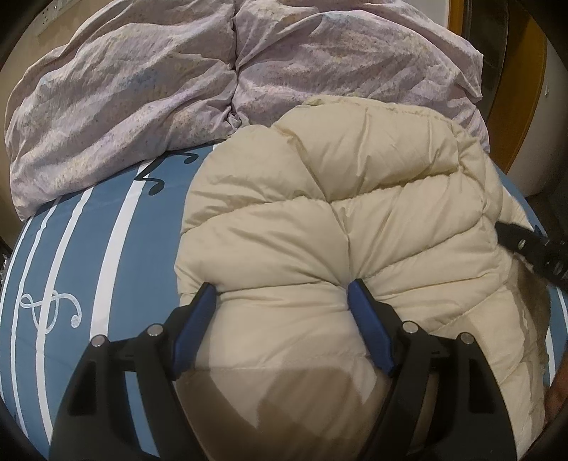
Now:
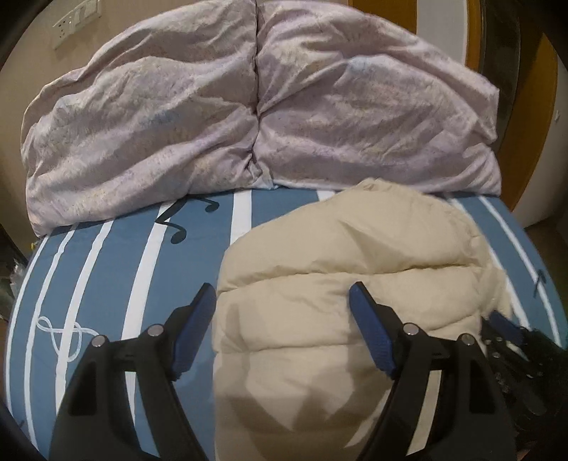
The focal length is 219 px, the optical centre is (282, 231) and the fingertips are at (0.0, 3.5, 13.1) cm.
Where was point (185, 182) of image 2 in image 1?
[164, 137]
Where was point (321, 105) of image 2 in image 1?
[298, 54]
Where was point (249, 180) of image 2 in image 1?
[228, 130]
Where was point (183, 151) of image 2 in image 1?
[161, 106]
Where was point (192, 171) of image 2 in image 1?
[171, 125]
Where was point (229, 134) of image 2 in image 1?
[207, 87]
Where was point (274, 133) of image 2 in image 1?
[252, 84]
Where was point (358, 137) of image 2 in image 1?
[338, 82]
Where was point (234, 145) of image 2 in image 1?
[213, 98]
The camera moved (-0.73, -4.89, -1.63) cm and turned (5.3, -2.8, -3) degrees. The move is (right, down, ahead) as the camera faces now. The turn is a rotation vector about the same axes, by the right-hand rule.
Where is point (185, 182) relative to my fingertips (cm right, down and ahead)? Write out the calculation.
Same point in image 1: (164, 137)
Lens distortion: too large to triangulate
Estimated depth: about 31.2 cm
Right of the camera: about -15.2 cm
Down from the camera: about -7.7 cm
Offset = (right, down, depth) - fingertips = (-15.2, -7.7, 31.2) - (0.0, 3.5, 13.1) = (-15.2, -11.2, 18.1) cm
Is that point where the fingertips would close? no
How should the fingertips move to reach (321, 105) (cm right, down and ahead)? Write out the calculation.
Same point in image 1: (298, 54)
Lens distortion: too large to triangulate
Estimated depth: about 27.5 cm
Right of the camera: about 5.5 cm
Down from the camera: about -18.1 cm
Offset = (right, down, depth) - fingertips = (5.5, -18.1, 27.5) - (0.0, 3.5, 13.1) = (5.5, -21.6, 14.4) cm
Is that point where the fingertips would close? no
